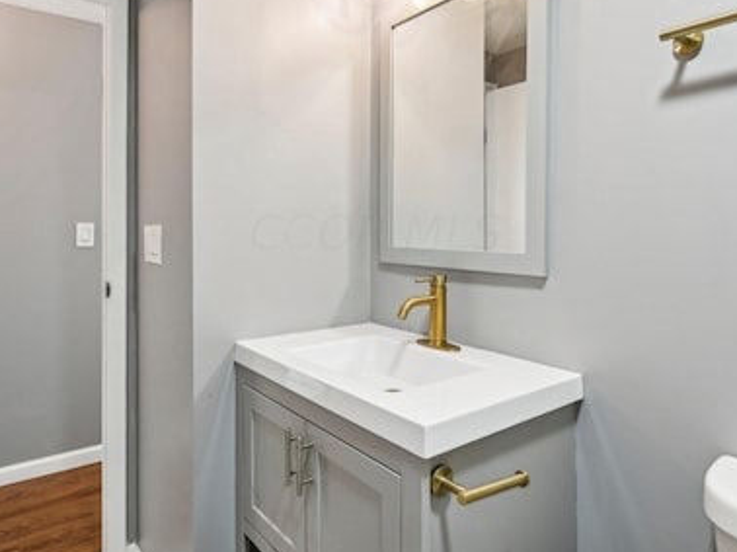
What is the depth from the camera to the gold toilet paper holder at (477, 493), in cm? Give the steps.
Edges: (430, 477), (529, 484)
Physical size across the view ≈ 16.3 cm
Size in the image = √((529 - 430)² + (484 - 477)²) = 99 px
Focal length ≈ 510 px
Distance from the camera = focal length × physical size / size in the image = 510 × 16.3 / 99 = 84.0 cm
